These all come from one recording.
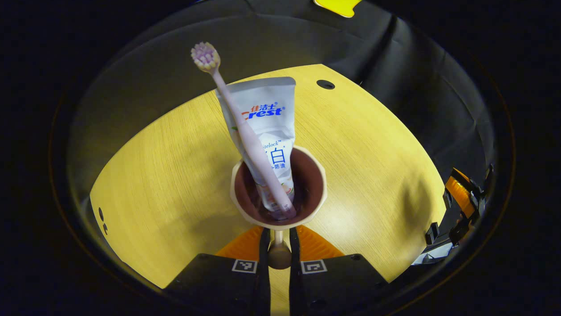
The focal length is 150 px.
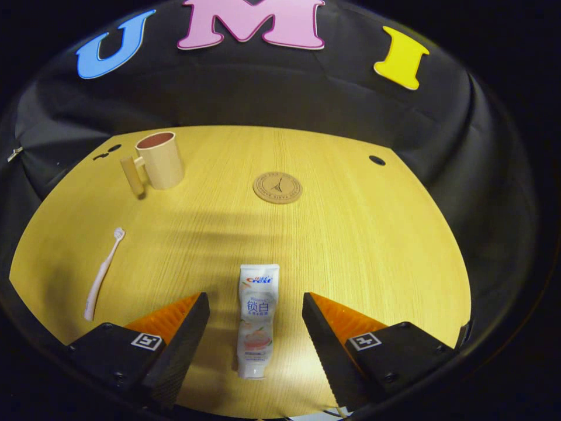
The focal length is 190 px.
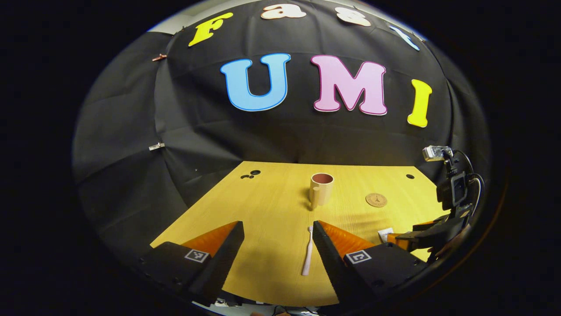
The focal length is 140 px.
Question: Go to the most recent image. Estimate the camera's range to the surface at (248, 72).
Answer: approximately 19.6 in

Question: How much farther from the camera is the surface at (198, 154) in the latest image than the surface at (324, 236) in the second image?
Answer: 17.4 in

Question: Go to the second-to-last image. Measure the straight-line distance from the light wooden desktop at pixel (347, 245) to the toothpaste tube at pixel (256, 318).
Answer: approximately 7.3 in

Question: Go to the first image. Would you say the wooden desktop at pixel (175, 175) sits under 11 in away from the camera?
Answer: yes

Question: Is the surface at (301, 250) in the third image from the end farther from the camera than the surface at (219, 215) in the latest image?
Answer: no

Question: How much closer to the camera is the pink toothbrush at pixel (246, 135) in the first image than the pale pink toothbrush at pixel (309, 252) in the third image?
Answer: 7.4 in

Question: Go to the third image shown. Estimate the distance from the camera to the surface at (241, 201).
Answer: approximately 19.4 in

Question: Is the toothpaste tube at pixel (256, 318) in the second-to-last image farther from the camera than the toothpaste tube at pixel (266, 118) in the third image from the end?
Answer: yes

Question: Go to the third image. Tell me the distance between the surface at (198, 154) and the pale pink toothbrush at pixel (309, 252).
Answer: approximately 30.8 in

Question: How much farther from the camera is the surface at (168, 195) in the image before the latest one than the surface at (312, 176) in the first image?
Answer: 7.8 in

